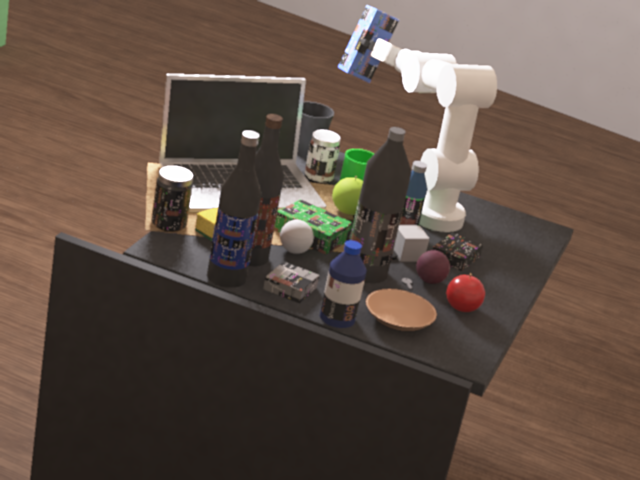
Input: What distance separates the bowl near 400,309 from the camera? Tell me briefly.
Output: About 2.66 m from the camera.
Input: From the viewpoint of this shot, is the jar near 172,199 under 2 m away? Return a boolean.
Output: false
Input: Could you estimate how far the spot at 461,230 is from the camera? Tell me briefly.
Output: Around 3.02 m.
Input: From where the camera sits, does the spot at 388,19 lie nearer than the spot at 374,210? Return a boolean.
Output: false
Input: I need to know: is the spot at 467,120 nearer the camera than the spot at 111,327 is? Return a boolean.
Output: false
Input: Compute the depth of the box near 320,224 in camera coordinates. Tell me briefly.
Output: It's 2.82 m away.
